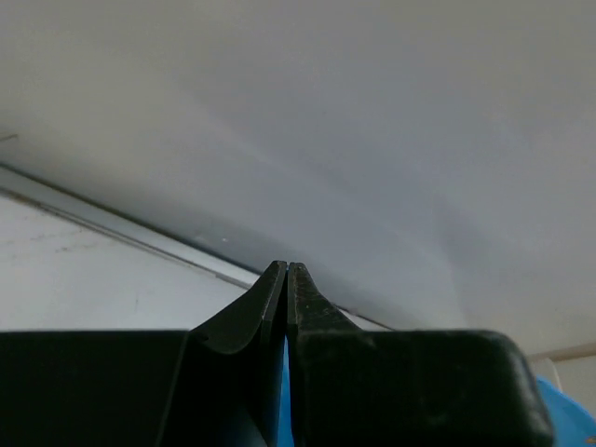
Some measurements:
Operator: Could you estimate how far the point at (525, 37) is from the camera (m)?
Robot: 0.246 m
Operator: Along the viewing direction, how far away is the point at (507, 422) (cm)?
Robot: 2.9 cm
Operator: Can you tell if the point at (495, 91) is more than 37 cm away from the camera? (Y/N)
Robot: N
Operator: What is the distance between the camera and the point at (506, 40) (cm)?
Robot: 24.8 cm
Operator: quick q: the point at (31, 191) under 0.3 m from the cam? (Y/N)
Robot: N
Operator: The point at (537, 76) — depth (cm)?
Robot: 26.9 cm
